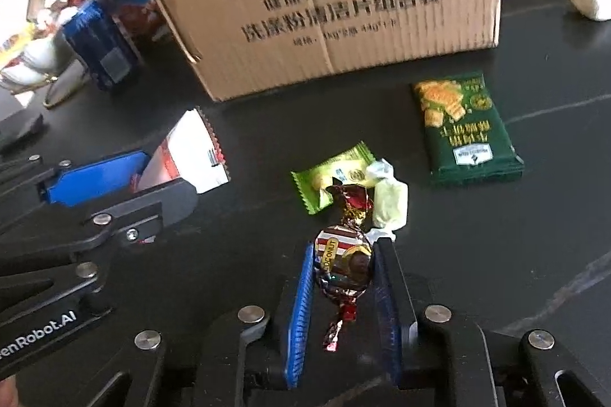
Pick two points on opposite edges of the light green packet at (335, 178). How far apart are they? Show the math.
Actual size ~ 4.5 cm
Edge pixels: (300, 194), (372, 162)
Size in the image = sqrt((372 - 300)**2 + (194 - 162)**2) = 79 px
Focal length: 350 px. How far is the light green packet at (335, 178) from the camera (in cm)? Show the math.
Distance = focal length * actual size / size in the image = 350 * 4.5 / 79 = 19.9 cm
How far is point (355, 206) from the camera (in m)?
0.128
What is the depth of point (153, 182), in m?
0.146
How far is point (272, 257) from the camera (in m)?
0.180
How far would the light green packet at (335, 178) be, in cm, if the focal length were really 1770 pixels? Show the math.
Distance = focal length * actual size / size in the image = 1770 * 4.5 / 79 = 100.8 cm
